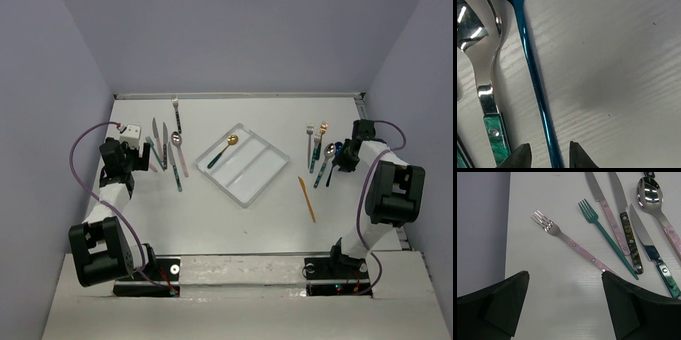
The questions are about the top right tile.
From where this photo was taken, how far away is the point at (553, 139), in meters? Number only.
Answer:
0.181
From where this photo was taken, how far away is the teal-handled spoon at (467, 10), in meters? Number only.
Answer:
0.142
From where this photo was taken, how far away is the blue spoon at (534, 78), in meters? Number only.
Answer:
0.166
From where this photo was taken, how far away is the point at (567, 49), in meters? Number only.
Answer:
0.160
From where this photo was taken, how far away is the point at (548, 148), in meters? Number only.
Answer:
0.184
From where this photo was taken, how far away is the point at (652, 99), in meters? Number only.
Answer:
0.163
